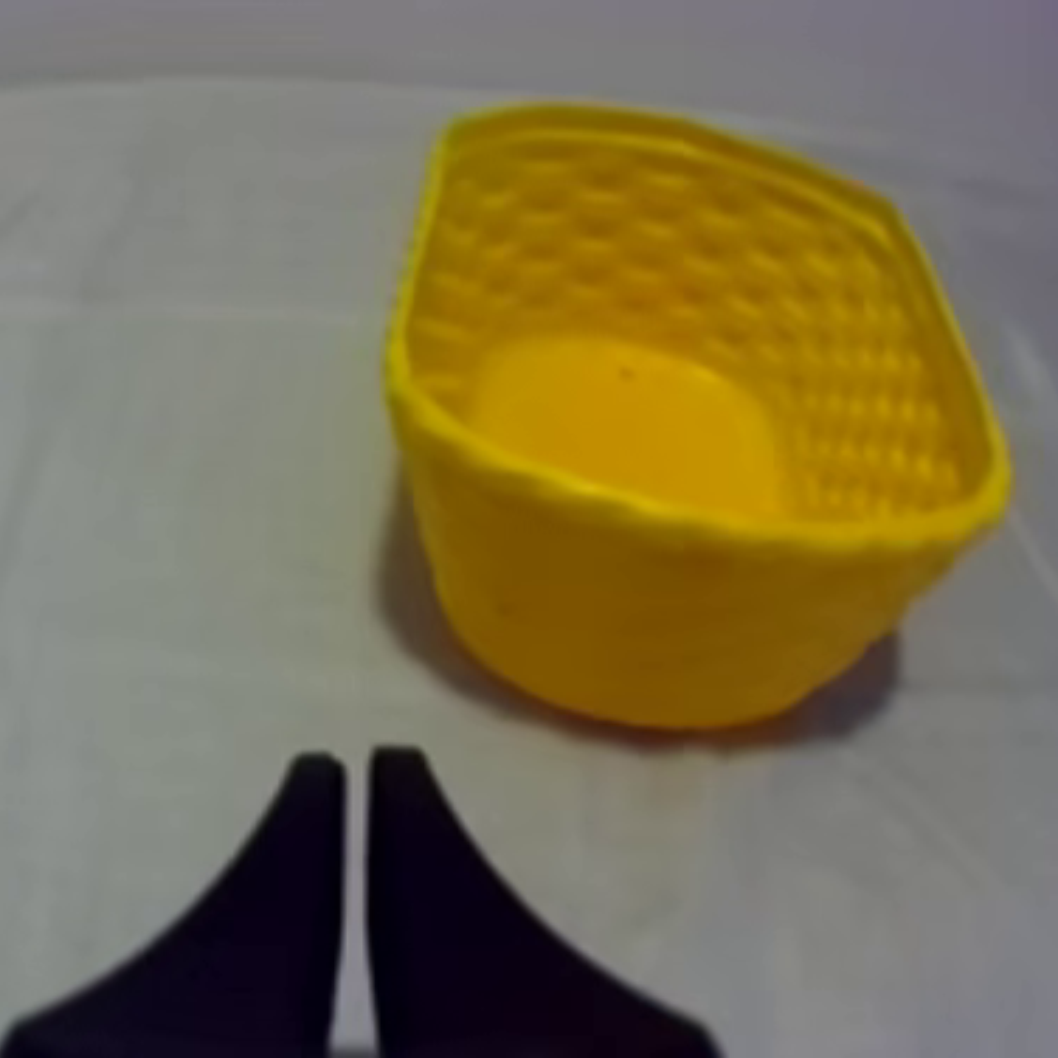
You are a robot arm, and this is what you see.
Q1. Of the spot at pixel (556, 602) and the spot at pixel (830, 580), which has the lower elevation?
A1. spot at pixel (556, 602)

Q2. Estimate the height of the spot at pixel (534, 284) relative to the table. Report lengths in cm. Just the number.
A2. 3.0

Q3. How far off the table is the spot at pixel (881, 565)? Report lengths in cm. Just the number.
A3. 9.2

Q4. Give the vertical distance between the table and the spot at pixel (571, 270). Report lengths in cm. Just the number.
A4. 3.6

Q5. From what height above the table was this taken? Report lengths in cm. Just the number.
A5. 27.3

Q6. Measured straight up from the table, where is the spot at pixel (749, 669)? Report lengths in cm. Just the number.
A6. 4.2

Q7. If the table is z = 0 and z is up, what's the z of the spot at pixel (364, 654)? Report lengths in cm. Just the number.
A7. 0.0

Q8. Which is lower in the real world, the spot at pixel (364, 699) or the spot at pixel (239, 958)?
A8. spot at pixel (364, 699)

